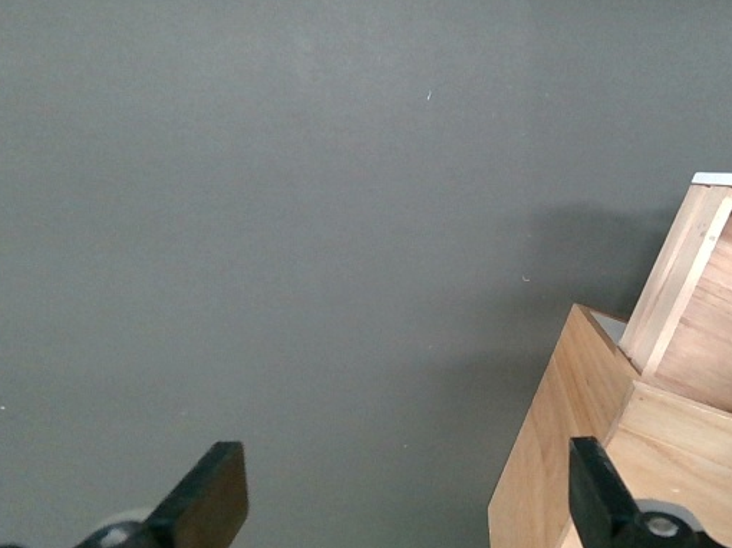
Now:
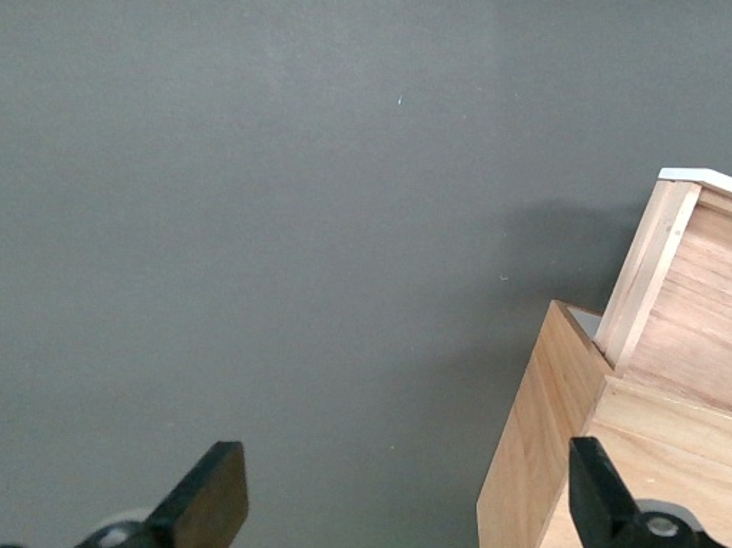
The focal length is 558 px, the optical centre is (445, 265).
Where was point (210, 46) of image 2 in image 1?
[241, 34]
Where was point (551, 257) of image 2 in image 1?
[575, 260]
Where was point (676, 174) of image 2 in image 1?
[712, 178]
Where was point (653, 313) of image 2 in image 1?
[682, 320]
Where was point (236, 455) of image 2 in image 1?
on the gripper
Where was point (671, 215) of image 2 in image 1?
[705, 221]
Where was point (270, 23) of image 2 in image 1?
[302, 13]
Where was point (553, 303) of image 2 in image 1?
[575, 306]
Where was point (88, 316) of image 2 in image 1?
[106, 300]
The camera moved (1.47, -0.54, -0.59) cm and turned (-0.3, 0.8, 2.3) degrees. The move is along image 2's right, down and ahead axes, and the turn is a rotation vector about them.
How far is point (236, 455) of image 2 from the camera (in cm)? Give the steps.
Match in image 1: it moves with the camera, so can't triangulate
Estimated depth ≈ 14.6 cm
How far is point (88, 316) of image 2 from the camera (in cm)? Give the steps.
Match in image 1: (106, 300)
Lens distortion: small
Corrected for the turn = (106, 300) rotated by (0.3, -0.8, -2.3) degrees = (97, 311)
Disparity in x = 97 - 88 = 9 px, too small to triangulate
Estimated depth ≈ 59.1 cm
